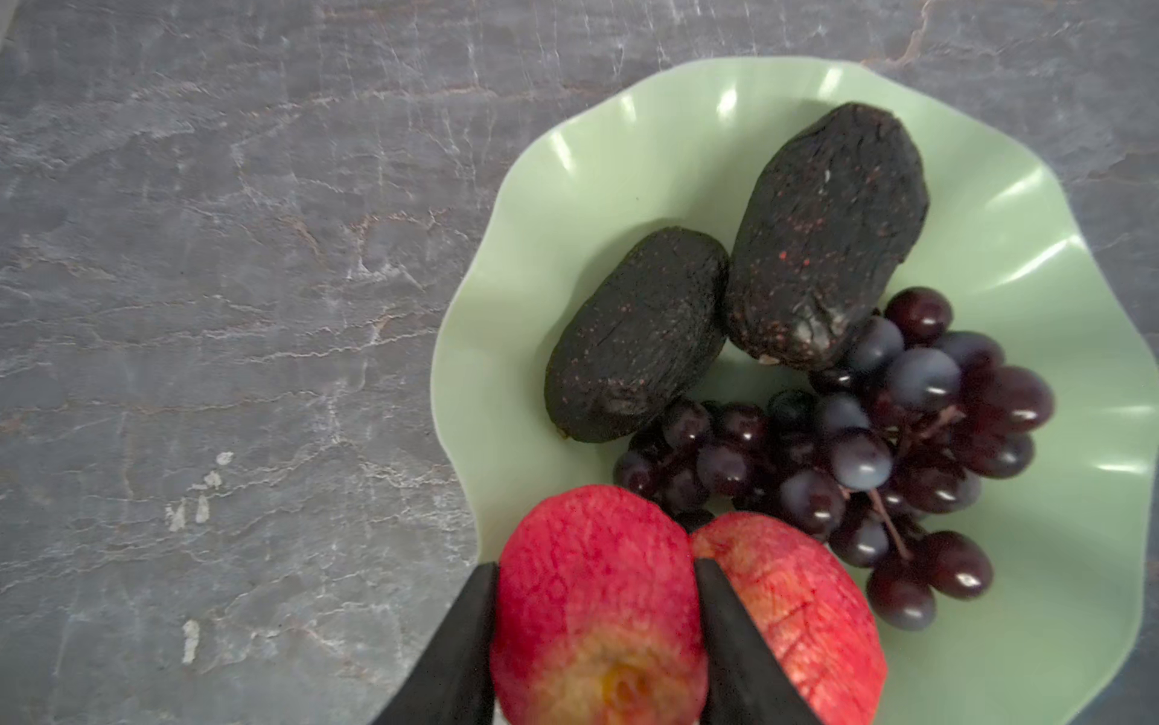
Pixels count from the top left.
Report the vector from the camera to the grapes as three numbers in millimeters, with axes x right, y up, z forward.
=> (80, -24, 124)
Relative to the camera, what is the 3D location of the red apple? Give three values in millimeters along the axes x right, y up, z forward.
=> (1, -34, 82)
